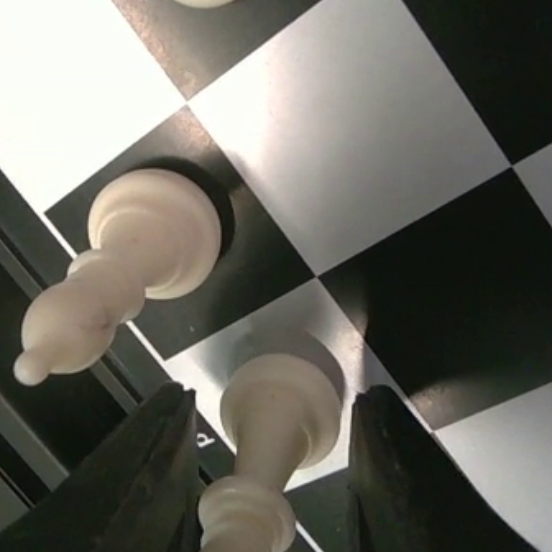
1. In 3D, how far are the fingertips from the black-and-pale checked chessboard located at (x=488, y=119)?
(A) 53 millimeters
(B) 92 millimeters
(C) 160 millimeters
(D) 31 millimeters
(A) 53 millimeters
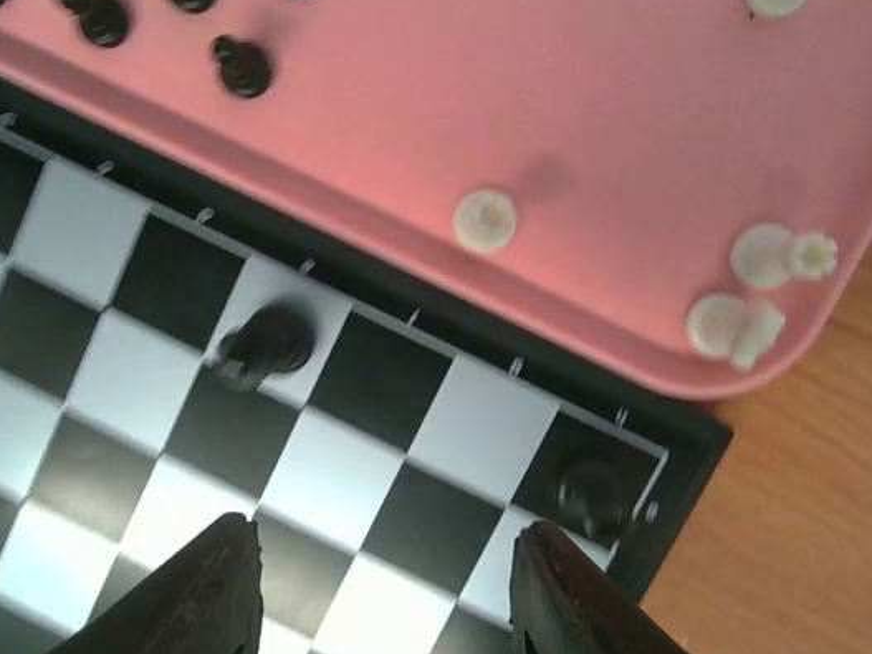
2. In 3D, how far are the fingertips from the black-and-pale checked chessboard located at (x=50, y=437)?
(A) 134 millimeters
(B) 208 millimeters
(A) 134 millimeters
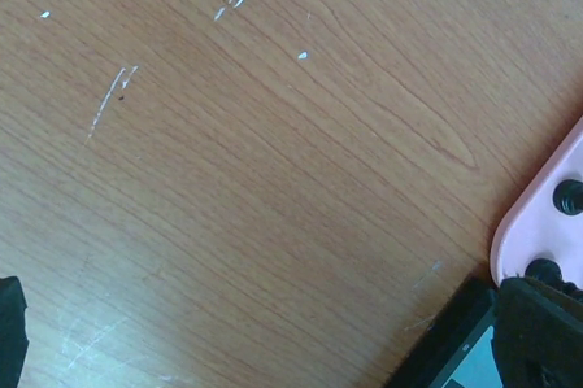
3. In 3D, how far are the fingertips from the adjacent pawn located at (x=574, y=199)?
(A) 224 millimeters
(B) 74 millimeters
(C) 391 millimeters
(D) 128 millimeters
(A) 224 millimeters
